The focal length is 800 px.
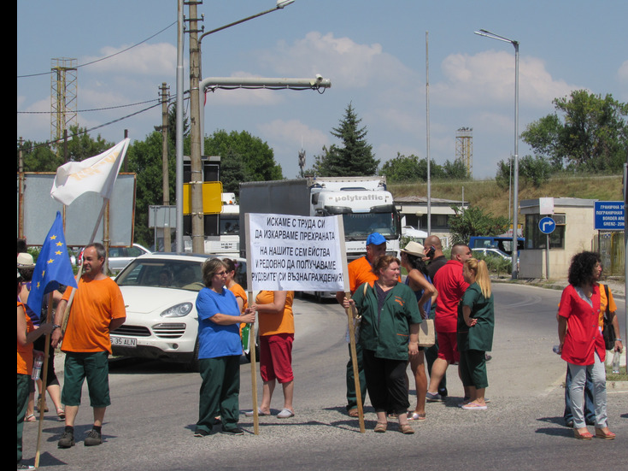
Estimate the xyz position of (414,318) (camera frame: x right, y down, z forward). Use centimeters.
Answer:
(90, 74, 710)

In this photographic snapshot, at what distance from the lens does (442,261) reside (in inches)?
365

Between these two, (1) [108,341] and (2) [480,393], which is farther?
(2) [480,393]

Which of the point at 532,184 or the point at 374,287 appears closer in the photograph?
the point at 374,287

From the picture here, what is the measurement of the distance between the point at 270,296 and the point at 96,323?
177cm

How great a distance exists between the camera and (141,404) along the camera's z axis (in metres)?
8.75

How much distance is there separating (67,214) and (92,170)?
901cm

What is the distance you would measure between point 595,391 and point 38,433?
456 centimetres

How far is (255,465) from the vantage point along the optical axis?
6.07 meters

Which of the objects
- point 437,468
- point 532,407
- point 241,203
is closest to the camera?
point 437,468

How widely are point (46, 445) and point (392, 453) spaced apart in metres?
2.91

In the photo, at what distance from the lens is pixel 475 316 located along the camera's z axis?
8.06 meters

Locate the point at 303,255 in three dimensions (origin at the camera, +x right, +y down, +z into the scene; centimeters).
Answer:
(-10, 19, 769)

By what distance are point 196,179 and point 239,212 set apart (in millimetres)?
15999

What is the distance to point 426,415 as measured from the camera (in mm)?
8040

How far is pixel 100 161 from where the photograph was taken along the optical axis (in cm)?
861

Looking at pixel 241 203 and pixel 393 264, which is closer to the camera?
pixel 393 264

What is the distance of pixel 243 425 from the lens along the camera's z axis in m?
7.61

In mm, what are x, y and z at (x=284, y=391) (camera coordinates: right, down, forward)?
(-285, 1535, 7864)

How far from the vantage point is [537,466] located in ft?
19.7

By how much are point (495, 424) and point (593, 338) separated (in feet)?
4.33

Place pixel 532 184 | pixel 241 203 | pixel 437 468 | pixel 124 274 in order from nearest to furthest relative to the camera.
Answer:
pixel 437 468 → pixel 124 274 → pixel 241 203 → pixel 532 184

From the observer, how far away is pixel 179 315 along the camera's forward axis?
35.2 feet
